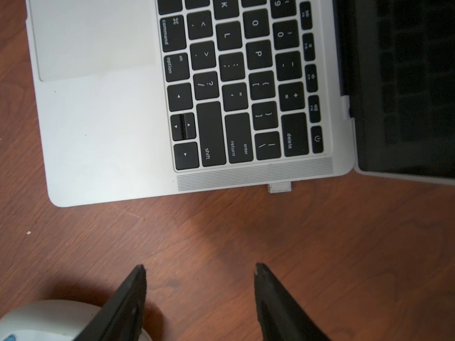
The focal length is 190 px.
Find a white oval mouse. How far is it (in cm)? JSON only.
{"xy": [51, 319], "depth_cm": 12.4}
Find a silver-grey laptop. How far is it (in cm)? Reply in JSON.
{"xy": [103, 124], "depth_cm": 14.0}
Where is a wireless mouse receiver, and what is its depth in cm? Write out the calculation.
Location: (280, 187)
Edges: (268, 188), (291, 186)
Span in the image = sqrt((291 - 268)**2 + (188 - 186)**2) = 23 px
Real span ~ 1.7 cm
Depth = focal length * real span / span in the image = 190 * 1.7 / 23 = 14.0 cm
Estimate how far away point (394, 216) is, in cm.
13.6
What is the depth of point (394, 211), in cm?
13.6
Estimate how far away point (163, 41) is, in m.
0.14
